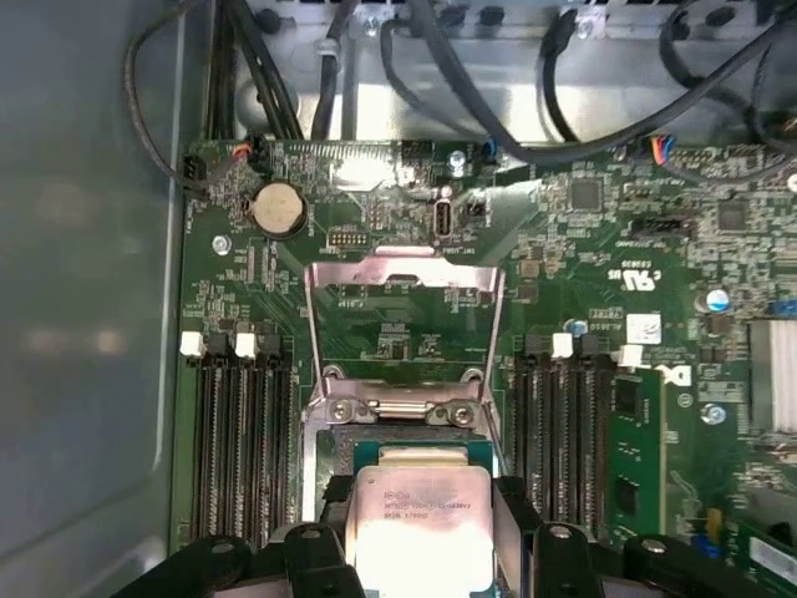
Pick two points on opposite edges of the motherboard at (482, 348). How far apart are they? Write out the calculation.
Actual span ≈ 22.1 cm
Opposite edges: (180, 343), (774, 353)
Span in pixels = sqrt((774 - 180)^2 + (353 - 343)^2) = 594 px
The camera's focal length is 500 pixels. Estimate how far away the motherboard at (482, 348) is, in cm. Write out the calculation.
Depth = focal length * actual span / span in pixels = 500 * 22.1 / 594 = 18.6 cm
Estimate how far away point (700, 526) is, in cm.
18.6
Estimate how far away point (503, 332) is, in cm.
19.4
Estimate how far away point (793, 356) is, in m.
0.18
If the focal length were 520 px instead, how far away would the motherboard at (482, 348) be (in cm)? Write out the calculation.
Depth = focal length * actual span / span in pixels = 520 * 22.1 / 594 = 19.3 cm
